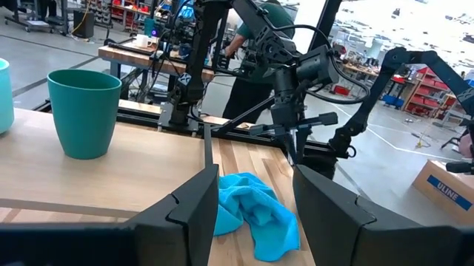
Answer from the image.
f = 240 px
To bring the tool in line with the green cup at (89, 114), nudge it left.
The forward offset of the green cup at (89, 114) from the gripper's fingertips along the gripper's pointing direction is 172 millimetres.
